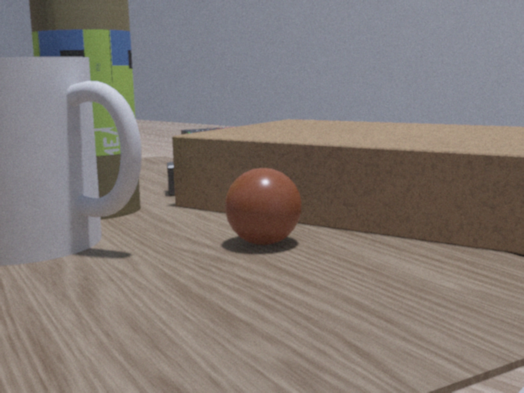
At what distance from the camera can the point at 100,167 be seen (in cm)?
39.7

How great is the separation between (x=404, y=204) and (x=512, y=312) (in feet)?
0.36

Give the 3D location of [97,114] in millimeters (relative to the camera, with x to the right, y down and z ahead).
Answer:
(-99, -50, 391)

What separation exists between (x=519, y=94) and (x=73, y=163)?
9.203 ft

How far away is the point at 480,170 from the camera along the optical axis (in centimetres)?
31.5

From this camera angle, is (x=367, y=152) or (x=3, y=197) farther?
(x=367, y=152)

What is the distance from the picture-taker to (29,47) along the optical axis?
4507 mm

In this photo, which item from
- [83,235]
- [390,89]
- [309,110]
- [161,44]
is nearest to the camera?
[83,235]

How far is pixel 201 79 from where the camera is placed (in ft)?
12.28

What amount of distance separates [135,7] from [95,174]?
149.79 inches

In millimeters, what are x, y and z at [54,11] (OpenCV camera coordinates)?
(-121, -108, 378)

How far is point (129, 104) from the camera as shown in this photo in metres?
0.41

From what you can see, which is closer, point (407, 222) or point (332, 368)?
point (332, 368)

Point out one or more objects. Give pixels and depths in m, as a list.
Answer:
- ball (263, 206): 0.316 m

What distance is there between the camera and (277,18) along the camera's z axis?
3.40 metres

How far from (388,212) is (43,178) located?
17.7 cm

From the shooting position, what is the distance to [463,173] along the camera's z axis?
0.32m

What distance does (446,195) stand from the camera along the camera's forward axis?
0.33 meters
